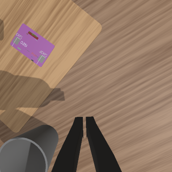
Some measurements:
Judging from the image, how far is the cup at (28, 152) from the card at (32, 45)?
A) 14 cm
B) 22 cm
C) 34 cm
=> B
The cup at (28, 152) closer than 20 cm to the lens?
A) No
B) Yes
=> A
What's the depth of the card at (32, 45) in this frame?
A) 28 cm
B) 42 cm
=> A
